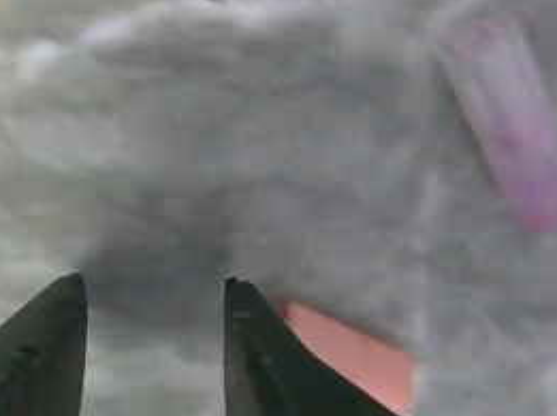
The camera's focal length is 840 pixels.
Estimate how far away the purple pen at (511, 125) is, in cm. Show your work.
Actual size ≈ 1.2 cm
Endpoints: (479, 139), (550, 110)
Size in the image = √((550 − 479)² + (139 − 110)²) = 77 px
Distance from the camera = focal length × actual size / size in the image = 840 × 1.2 / 77 = 13.1 cm
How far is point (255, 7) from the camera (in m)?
0.131
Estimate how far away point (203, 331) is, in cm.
16.3
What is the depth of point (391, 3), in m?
0.133
